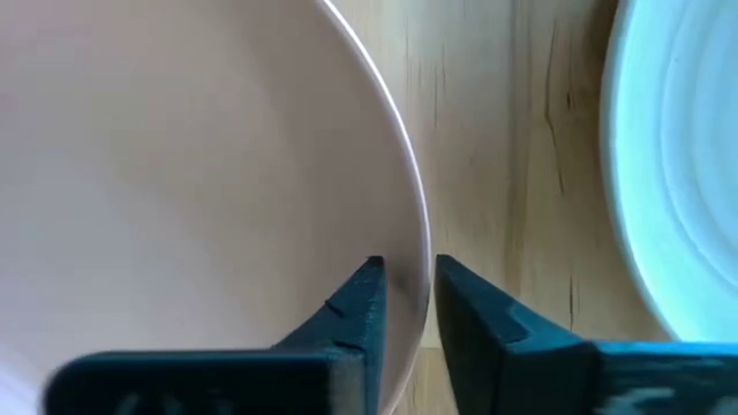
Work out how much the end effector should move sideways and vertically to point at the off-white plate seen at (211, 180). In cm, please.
6.3 centimetres to the left, 2.2 centimetres up.
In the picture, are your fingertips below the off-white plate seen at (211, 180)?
Yes.
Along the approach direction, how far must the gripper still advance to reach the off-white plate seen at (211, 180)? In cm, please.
1.8 centimetres.
